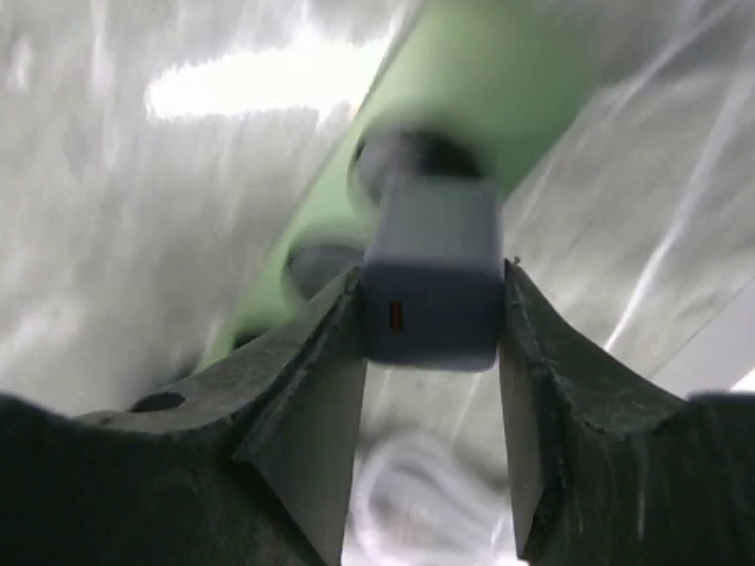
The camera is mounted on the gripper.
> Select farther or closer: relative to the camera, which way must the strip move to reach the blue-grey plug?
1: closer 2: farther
1
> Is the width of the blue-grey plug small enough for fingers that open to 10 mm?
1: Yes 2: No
2
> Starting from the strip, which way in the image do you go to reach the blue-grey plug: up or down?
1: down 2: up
1
